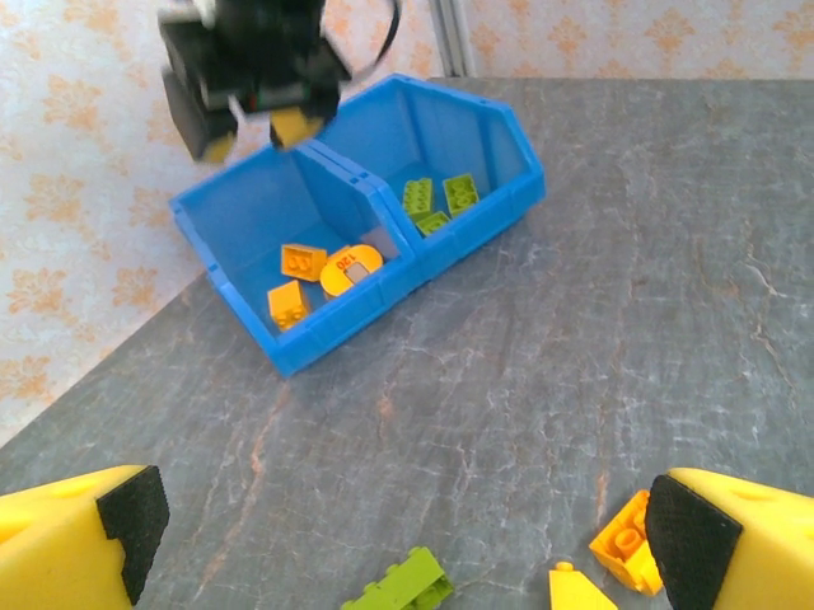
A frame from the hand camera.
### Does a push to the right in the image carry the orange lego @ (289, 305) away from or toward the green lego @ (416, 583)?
Toward.

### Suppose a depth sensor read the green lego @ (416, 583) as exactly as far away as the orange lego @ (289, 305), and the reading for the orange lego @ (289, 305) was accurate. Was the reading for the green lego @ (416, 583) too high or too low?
Too high.

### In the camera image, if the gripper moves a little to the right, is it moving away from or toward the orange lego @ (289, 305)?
Away from.

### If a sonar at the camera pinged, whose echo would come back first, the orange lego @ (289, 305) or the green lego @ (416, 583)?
The green lego.

